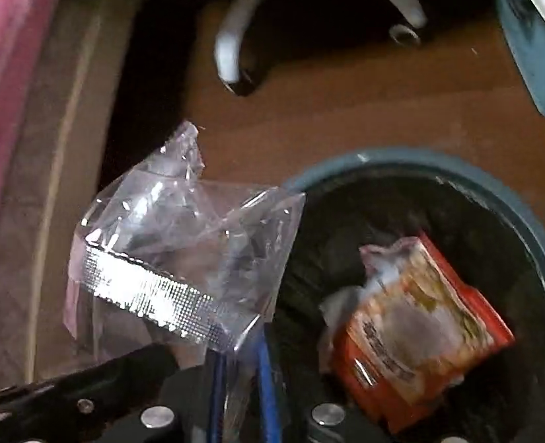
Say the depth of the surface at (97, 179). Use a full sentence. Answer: The distance from the camera to the surface at (97, 179) is 59.9 centimeters.
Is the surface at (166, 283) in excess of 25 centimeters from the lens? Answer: No
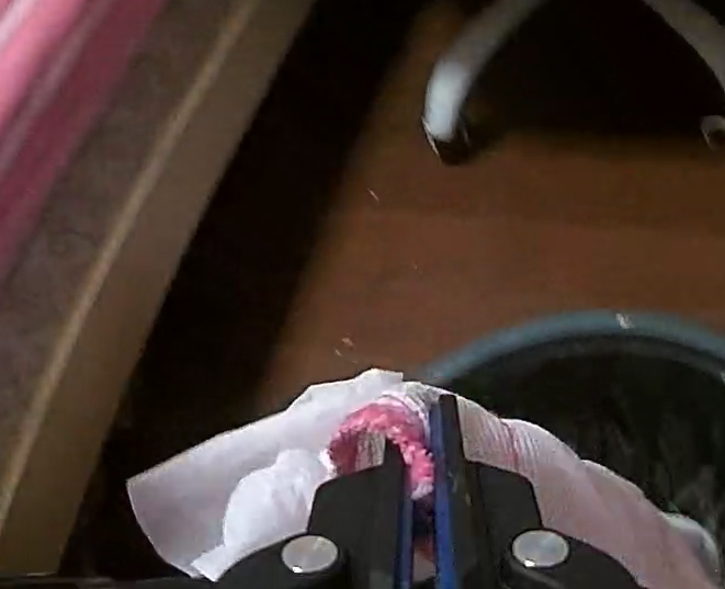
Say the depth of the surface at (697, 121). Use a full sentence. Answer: The distance from the camera to the surface at (697, 121) is 69.5 centimeters.
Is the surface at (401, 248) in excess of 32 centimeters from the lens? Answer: Yes
